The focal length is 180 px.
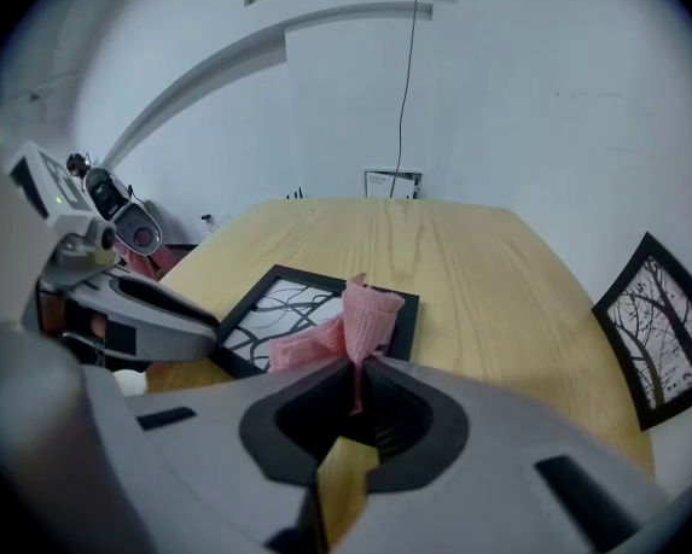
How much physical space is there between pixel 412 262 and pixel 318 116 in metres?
0.951

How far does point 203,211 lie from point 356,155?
1466mm

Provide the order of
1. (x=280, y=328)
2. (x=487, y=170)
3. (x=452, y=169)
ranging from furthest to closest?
(x=452, y=169) > (x=487, y=170) > (x=280, y=328)

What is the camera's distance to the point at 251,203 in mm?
1211

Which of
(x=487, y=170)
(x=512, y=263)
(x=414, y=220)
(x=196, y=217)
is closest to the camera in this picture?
(x=512, y=263)

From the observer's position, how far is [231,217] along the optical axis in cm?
135.2

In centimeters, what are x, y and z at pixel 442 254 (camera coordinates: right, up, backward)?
(11.9, 2.7, -20.5)

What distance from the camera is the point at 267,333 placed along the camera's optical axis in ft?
0.456

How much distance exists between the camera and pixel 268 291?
172mm

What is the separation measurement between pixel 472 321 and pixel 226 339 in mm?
209

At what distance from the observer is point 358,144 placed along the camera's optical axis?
2.511 feet

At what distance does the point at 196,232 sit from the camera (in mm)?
1572

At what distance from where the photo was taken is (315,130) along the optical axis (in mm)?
763

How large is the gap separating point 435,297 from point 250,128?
4.373 feet

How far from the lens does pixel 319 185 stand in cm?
96.9

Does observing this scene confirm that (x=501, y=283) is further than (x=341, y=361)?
Yes

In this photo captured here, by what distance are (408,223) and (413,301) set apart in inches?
6.52

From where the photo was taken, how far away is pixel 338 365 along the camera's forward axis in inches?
3.71

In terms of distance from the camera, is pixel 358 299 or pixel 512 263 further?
pixel 512 263

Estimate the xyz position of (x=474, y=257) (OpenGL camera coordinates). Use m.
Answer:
(0.159, 0.023, -0.195)

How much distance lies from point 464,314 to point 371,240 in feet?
0.480

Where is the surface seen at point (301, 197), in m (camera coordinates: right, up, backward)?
(-0.280, 0.489, -1.051)
